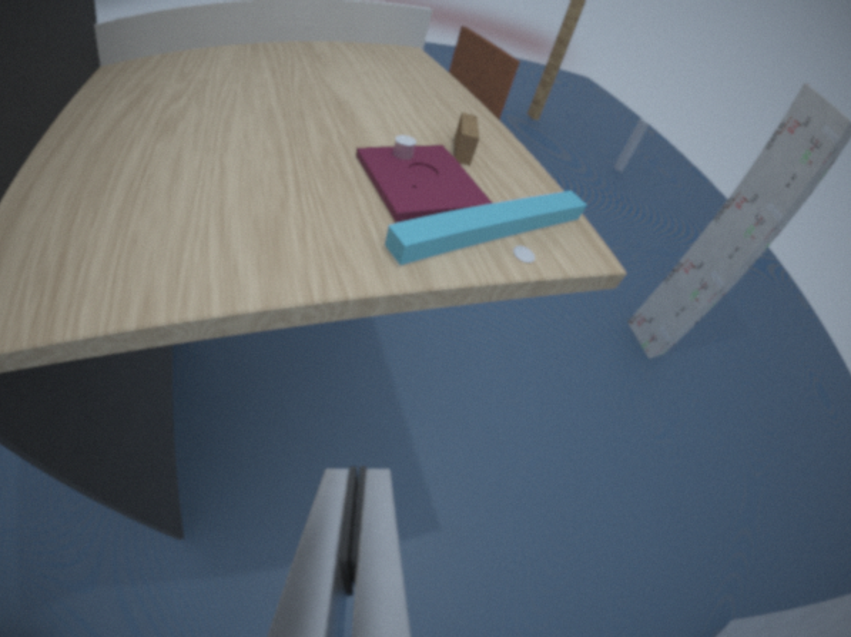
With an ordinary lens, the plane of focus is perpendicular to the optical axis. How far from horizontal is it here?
40 deg.
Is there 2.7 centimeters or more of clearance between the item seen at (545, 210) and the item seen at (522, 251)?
No.
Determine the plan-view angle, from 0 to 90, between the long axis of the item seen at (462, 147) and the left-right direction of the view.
86 deg.
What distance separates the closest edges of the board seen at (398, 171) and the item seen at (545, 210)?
0.8 centimeters.
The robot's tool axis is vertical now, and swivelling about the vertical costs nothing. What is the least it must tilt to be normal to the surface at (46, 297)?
0 deg.
